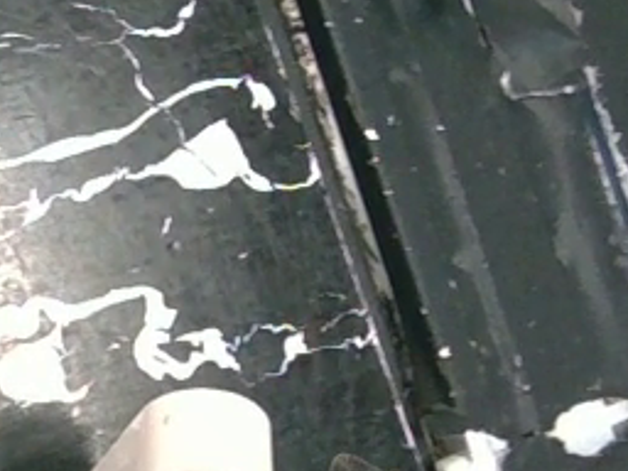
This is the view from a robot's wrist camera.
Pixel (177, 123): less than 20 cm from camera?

nope

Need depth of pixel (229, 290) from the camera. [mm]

about 238 mm

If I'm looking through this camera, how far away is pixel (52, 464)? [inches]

about 8.4 in

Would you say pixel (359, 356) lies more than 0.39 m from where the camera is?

nope

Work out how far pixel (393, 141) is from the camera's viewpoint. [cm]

about 26.7 cm

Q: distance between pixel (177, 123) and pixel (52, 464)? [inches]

about 3.1 in

